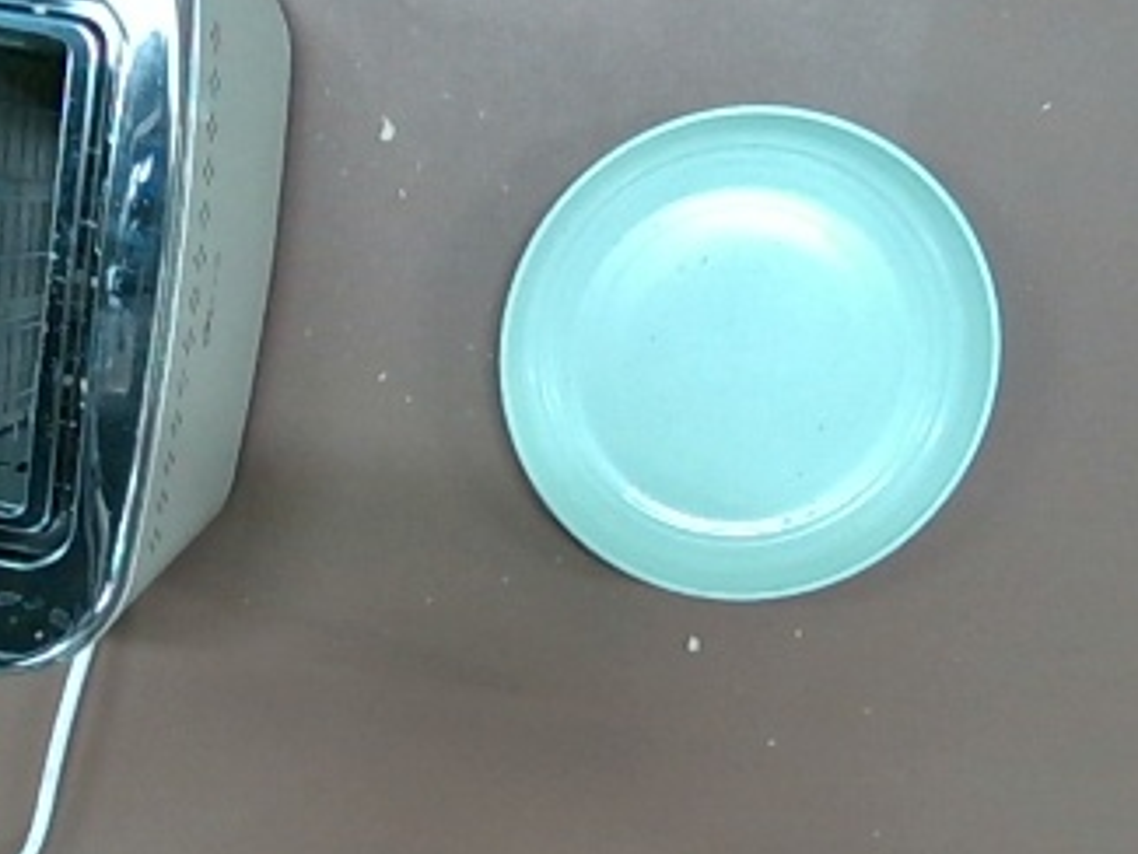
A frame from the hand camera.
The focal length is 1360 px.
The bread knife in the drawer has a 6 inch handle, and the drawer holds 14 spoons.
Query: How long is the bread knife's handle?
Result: 6 inches
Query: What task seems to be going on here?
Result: It may be making or serving toast, but no bread is in view and the task isn't clear.
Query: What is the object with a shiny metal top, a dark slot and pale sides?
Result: a toaster
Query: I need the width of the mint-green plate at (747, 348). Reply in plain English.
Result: 20.0 cm, roughly.
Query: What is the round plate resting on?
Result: The plate is resting on a brown surface.
